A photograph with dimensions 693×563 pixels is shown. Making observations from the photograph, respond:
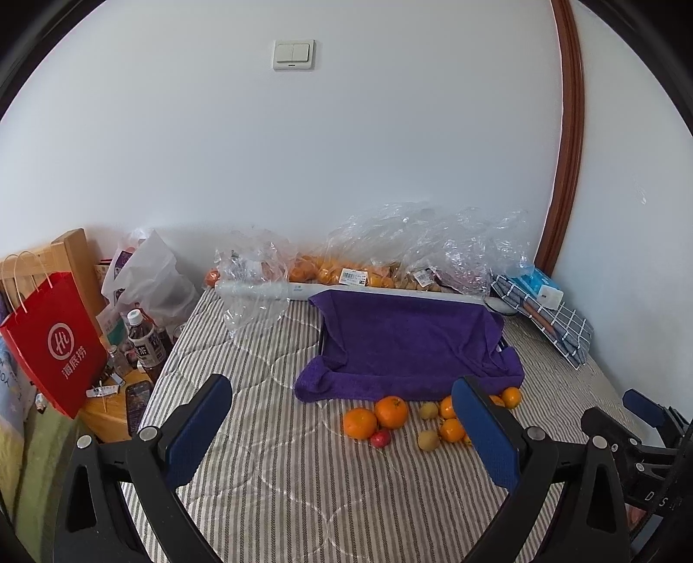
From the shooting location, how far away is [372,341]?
1.454ft

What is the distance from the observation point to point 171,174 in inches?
19.73

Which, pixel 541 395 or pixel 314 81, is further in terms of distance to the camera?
pixel 314 81

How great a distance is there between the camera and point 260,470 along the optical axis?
9.63 inches

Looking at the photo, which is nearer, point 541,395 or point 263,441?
point 263,441

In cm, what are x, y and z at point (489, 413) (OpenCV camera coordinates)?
(5.2, 4.0, 7.8)

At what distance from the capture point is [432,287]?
574mm

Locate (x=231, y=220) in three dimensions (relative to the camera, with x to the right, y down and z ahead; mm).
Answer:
(-270, -193, 585)

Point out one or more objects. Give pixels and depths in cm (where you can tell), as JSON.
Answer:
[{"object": "red paper bag", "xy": [56, 342]}, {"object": "towel", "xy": [407, 347], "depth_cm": 43.6}, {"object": "red fruit", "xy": [380, 438], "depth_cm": 28.0}]

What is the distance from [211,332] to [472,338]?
1.562ft

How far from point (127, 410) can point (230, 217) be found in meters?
0.520

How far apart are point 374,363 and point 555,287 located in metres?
0.514

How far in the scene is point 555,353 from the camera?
44.2 centimetres

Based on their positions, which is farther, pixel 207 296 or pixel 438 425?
pixel 207 296

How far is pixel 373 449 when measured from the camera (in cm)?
28.4

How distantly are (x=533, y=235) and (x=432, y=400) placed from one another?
2.238ft

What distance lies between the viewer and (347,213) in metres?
0.602

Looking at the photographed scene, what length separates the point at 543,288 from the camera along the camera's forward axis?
512mm
